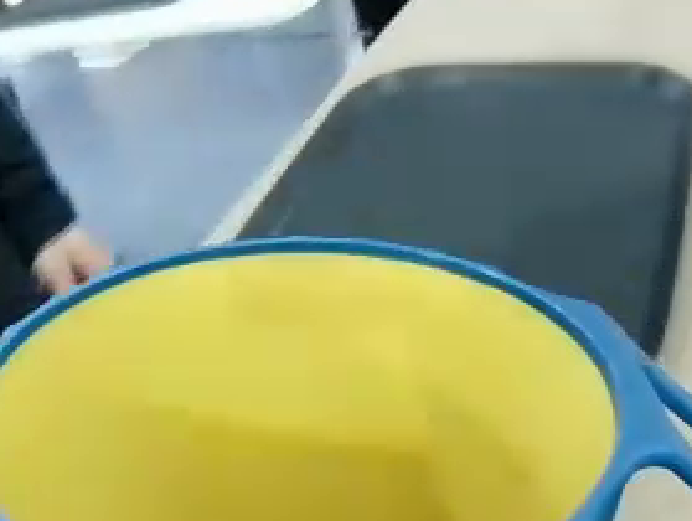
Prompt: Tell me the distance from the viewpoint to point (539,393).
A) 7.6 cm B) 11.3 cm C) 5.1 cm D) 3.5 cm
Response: B)

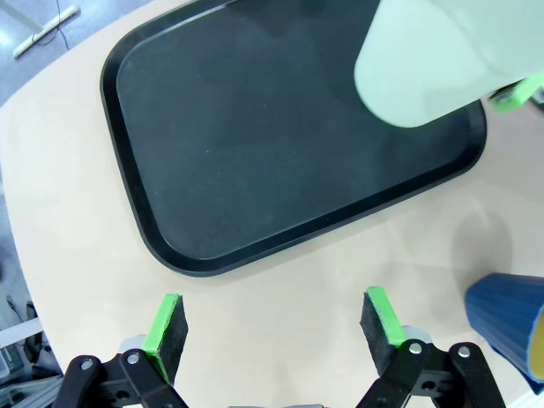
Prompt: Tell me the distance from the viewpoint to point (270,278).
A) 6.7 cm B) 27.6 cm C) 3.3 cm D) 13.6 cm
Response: B)

